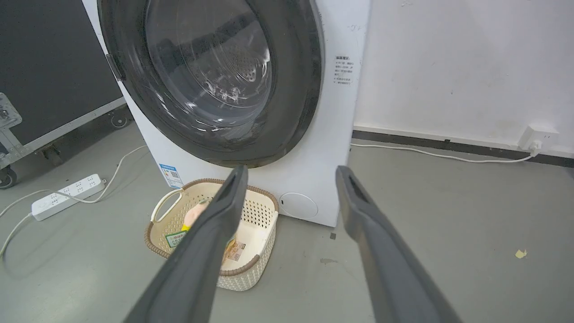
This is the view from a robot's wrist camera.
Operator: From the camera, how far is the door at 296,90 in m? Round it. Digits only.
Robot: 0.38
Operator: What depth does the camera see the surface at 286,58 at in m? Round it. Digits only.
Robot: 0.36
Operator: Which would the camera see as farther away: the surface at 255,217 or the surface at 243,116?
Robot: surface at 255,217
